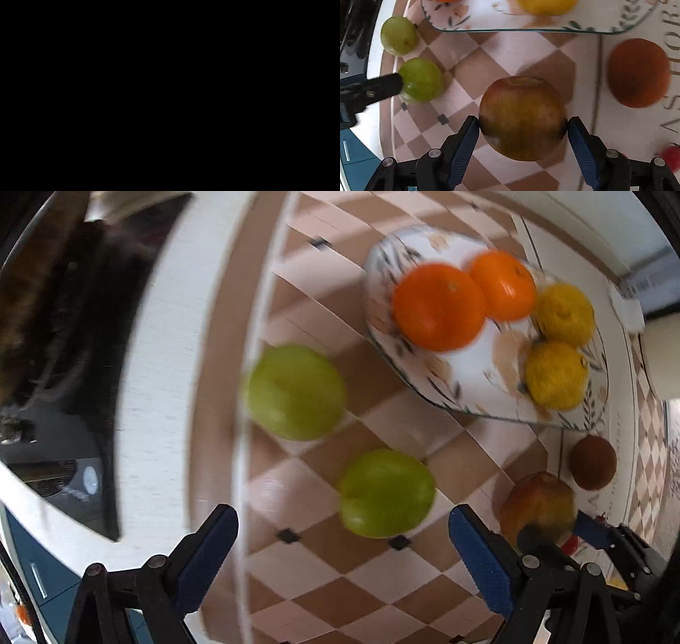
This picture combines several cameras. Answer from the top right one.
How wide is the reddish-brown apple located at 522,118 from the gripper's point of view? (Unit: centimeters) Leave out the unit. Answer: 5.6
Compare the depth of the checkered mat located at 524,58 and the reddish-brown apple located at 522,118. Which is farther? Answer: checkered mat
